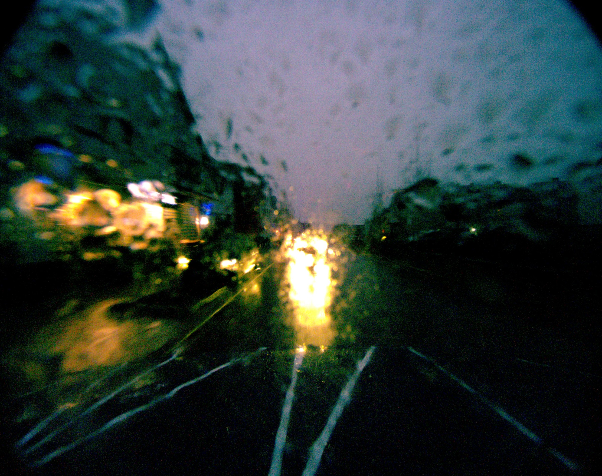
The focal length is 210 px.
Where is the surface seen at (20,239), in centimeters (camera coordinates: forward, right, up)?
(495, -659, 2)

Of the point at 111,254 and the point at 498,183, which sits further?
the point at 498,183

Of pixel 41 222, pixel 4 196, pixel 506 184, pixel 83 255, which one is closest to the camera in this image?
pixel 4 196

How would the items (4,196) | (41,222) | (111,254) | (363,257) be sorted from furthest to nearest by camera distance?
1. (363,257)
2. (111,254)
3. (41,222)
4. (4,196)

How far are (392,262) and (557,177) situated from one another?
112 ft

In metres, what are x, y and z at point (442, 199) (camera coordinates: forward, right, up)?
(41.28, 27.39, 7.92)

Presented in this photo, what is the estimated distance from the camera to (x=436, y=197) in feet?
137

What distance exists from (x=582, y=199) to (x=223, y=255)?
24.6 metres

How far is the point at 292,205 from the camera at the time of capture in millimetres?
32342

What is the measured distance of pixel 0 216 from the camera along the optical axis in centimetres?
472

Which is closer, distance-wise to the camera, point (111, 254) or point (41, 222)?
point (41, 222)

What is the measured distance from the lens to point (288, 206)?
108 ft

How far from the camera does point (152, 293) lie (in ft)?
20.7

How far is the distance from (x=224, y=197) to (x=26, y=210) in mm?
12360

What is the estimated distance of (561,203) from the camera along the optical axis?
966 inches

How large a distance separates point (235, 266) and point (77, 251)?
14.6 feet

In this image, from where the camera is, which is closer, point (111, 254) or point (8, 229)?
point (8, 229)

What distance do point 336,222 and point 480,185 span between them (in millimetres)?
22478

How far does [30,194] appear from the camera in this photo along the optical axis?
16.8 feet

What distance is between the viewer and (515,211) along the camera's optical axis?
985 inches

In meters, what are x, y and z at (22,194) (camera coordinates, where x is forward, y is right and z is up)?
(5.00, -6.62, 1.08)

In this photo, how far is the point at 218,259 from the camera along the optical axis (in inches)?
249

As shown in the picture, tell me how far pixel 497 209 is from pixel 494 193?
258 cm
